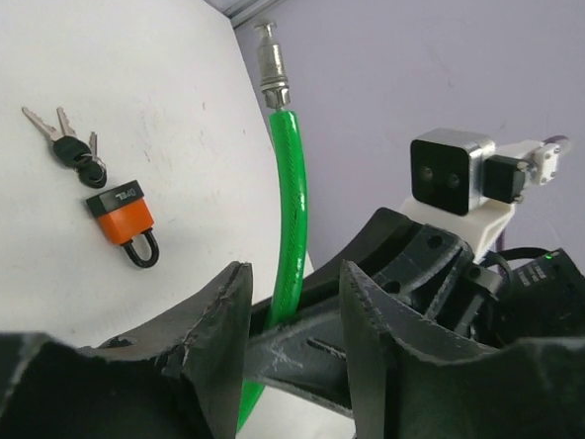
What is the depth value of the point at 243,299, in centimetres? That's 12.3 centimetres.
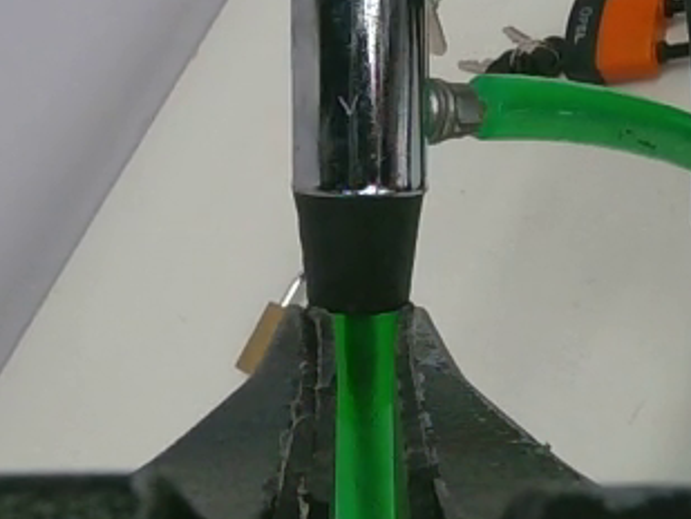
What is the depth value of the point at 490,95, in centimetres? That's 15.5 centimetres.
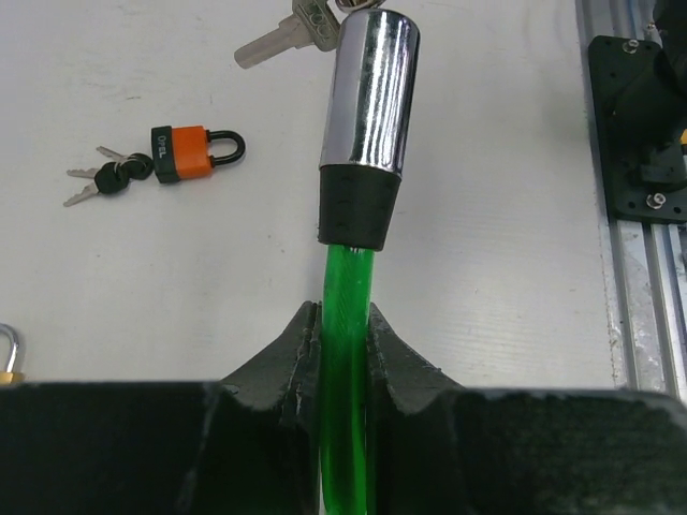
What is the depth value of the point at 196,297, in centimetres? That's 31.6 centimetres.
